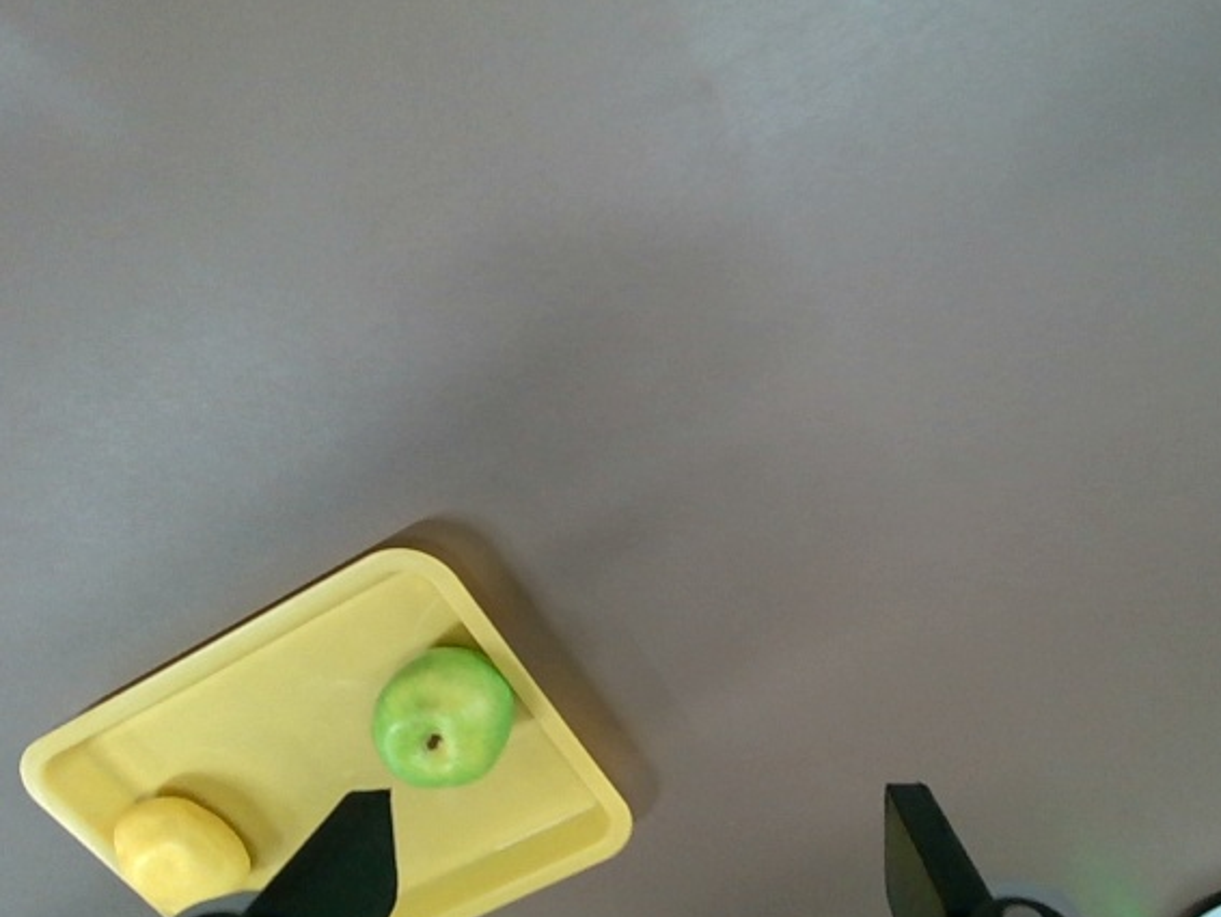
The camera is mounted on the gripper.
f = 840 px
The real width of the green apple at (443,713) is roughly 0.078 meters.
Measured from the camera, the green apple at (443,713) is 0.478 meters away.
